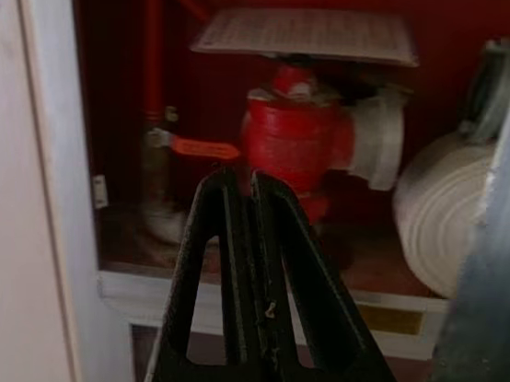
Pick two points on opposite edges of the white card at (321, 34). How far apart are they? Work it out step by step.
True size ≈ 19.7 cm
Opposite edges: (205, 27), (412, 41)
Size in the image = √((412 − 205)² + (41 − 27)²) = 207 px
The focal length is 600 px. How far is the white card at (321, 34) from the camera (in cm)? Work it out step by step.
Distance from the camera = focal length × true size / size in the image = 600 × 19.7 / 207 = 57.1 cm
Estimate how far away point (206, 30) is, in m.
0.583
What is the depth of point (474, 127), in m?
0.594
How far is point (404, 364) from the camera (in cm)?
66.9
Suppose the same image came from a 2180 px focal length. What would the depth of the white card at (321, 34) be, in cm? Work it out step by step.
Distance from the camera = focal length × true size / size in the image = 2180 × 19.7 / 207 = 207.5 cm
